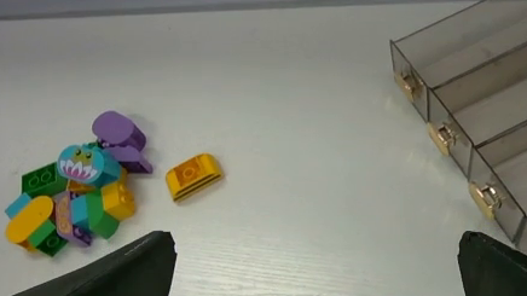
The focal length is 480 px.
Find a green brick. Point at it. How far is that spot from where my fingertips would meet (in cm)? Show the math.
Where the fingertips would meet: pixel (313, 241), depth ≈ 14.9 cm
Green brick: pixel (45, 237), depth ≈ 52.2 cm
Ahead = object depth - fingertip depth = 52.2 - 14.9 = 37.3 cm
Right of the fingertips ≈ -29.7 cm
Down from the fingertips ≈ 4.9 cm
Distance = sqrt(ahead^2 + right^2 + down^2) = sqrt(37.3^2 + (-29.7)^2 + 4.9^2) = 47.9 cm
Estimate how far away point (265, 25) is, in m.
0.659
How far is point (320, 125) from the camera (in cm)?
55.6
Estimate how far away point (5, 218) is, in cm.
58.4
